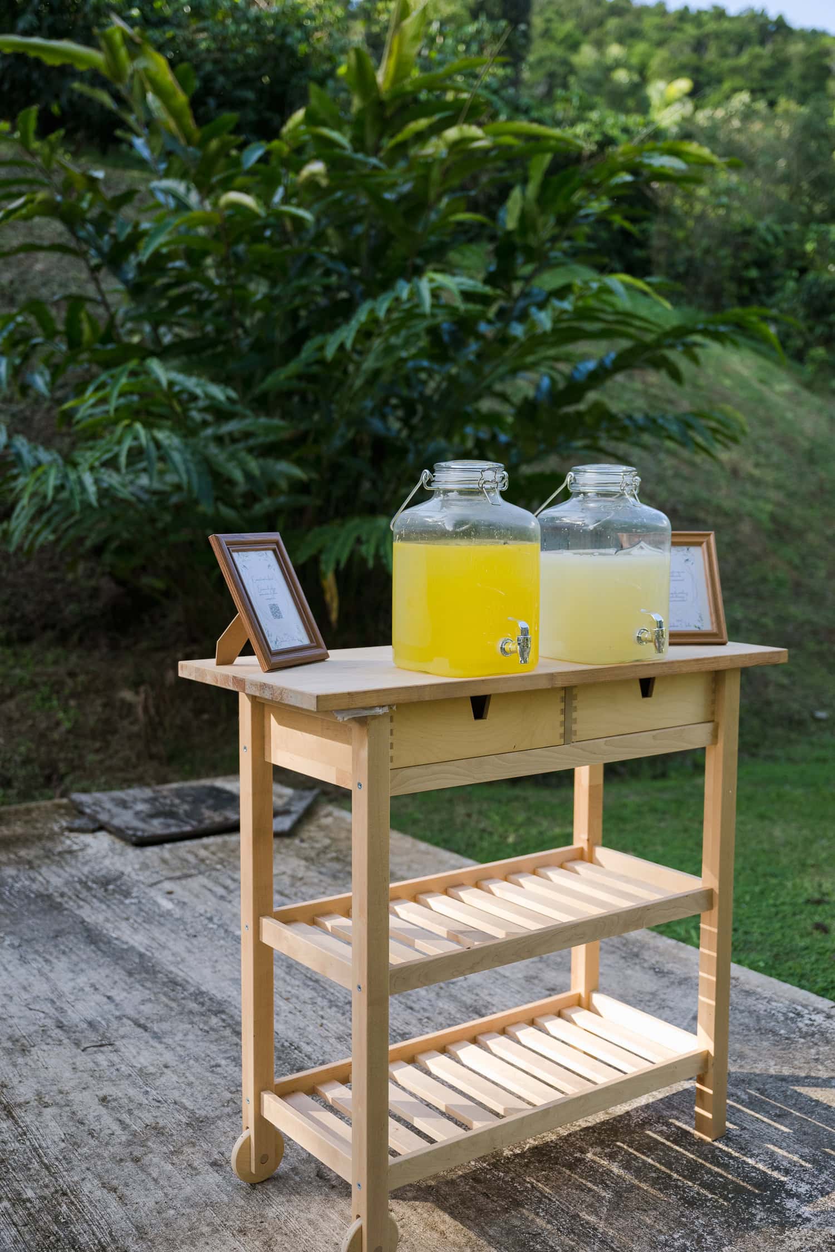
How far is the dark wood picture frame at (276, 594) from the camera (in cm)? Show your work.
Edge pixels: (268, 532), (268, 671)
Physical size: about 21.1 cm
Size in the image = 671 - 532 = 139 px
Focal length: about 1090 px
Depth = focal length * physical size / size in the image = 1090 * 21.1 / 139 = 165.5 cm
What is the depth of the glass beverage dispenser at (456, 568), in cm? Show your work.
Edge pixels: (465, 460), (465, 678)
Physical size: about 31.1 cm
Size in the image = 678 - 460 = 218 px
Depth = focal length * physical size / size in the image = 1090 * 31.1 / 218 = 155.5 cm
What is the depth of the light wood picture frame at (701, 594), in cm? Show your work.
Edge pixels: (698, 531), (698, 644)
Physical size: about 20.1 cm
Size in the image = 644 - 531 = 113 px
Depth = focal length * physical size / size in the image = 1090 * 20.1 / 113 = 193.9 cm
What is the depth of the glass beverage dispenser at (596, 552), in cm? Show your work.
Edge pixels: (603, 464), (603, 664)
Physical size: about 31.6 cm
Size in the image = 664 - 464 = 200 px
Depth = focal length * physical size / size in the image = 1090 * 31.6 / 200 = 172.2 cm
